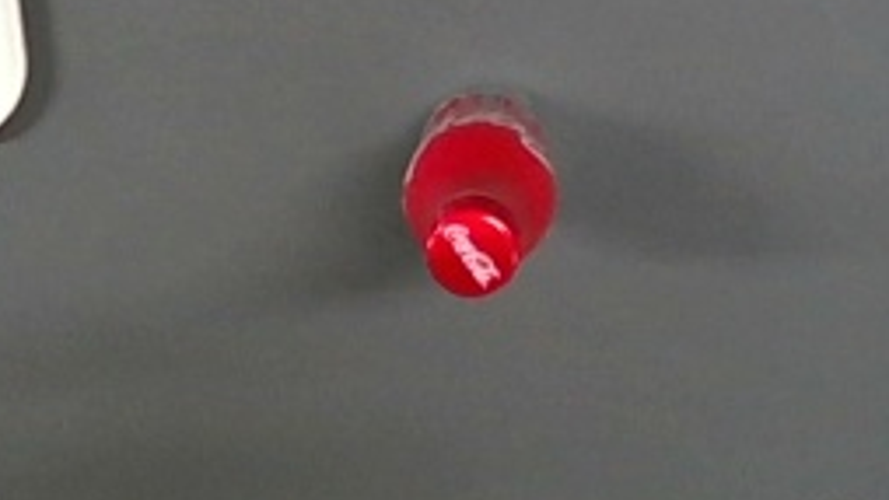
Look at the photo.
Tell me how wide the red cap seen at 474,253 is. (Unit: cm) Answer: Around 2.8 cm across.
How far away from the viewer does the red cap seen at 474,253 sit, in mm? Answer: 396 mm.
